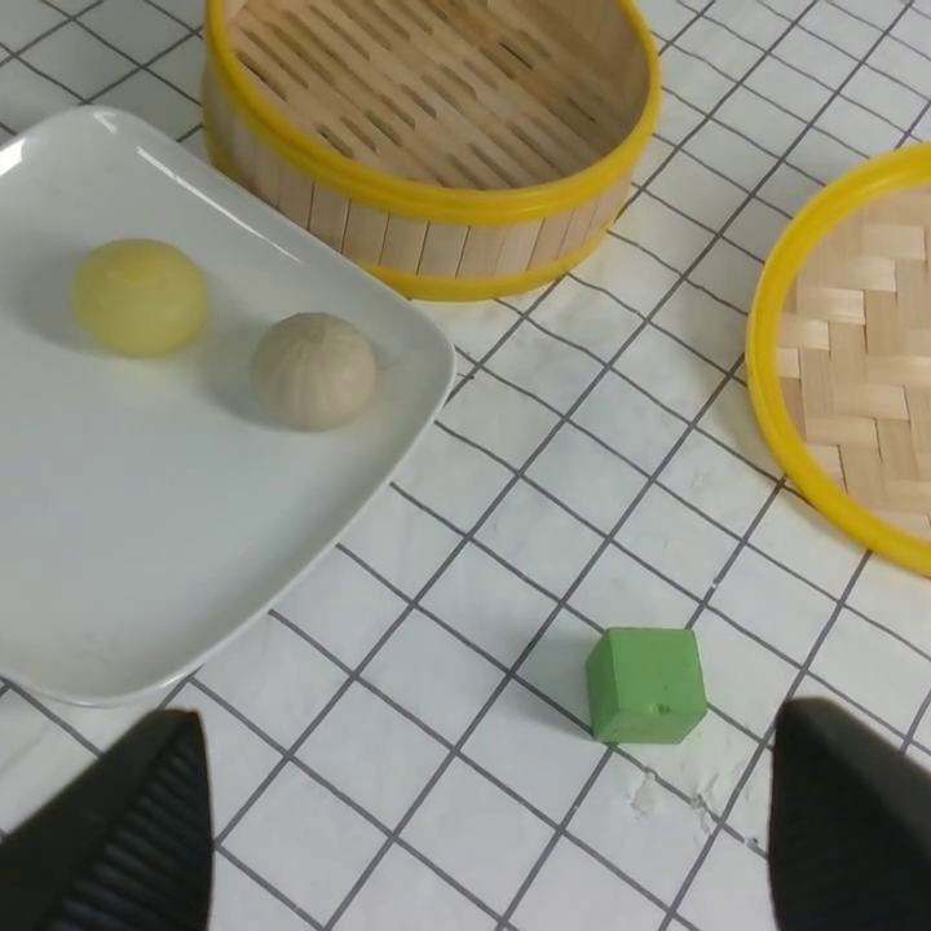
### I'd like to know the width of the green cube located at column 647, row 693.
About 4.3 cm

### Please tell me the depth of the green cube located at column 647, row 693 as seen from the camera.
About 41.9 cm

